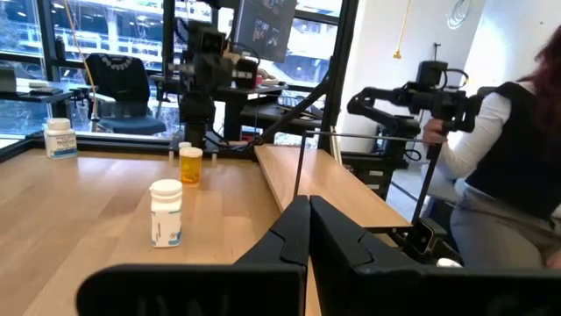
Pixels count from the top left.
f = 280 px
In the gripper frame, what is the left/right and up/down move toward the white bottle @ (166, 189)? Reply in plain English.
Aligning the claw with the white bottle @ (166, 189) in the tool frame takes 16.3 cm to the left and 10.5 cm down.
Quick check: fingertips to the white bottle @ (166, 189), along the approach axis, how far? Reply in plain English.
Ignoring sideways offset, the white bottle @ (166, 189) is ahead of the fingertips along the gripper's axis by 23.7 cm.
